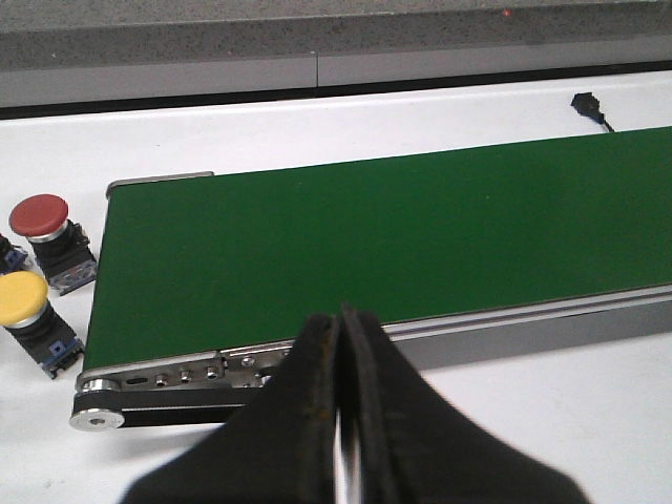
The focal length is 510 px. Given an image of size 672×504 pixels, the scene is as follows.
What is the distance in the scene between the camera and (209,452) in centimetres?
6.4

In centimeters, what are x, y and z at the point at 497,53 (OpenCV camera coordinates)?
(17.9, -19.7, 58.0)

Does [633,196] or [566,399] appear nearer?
[566,399]

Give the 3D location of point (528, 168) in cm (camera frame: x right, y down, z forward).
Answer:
(15.2, -4.8, 41.0)

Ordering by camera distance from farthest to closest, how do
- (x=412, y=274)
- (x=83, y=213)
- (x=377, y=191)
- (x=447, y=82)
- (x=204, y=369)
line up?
(x=447, y=82)
(x=83, y=213)
(x=377, y=191)
(x=412, y=274)
(x=204, y=369)

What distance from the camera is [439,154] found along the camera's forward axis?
418 millimetres

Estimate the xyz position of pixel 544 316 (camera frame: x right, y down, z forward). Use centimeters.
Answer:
(13.5, 5.7, 33.7)

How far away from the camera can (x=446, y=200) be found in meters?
0.387

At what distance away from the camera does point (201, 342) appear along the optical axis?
307 mm

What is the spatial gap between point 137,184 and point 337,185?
15.1 centimetres

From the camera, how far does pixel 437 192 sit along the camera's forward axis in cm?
39.1

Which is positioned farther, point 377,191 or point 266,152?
point 266,152

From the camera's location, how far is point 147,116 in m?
0.549

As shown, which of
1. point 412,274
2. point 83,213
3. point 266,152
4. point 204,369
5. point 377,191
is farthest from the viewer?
point 266,152

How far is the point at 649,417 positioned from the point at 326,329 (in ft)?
1.121

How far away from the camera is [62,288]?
15.85 inches

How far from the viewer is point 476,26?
53.9cm

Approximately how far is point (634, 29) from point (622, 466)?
46.3 cm

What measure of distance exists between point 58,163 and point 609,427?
0.513 meters

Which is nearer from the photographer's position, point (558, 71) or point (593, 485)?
point (593, 485)

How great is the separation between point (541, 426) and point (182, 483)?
34.4 cm

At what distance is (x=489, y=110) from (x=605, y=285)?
0.284 meters

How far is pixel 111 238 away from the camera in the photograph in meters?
0.358
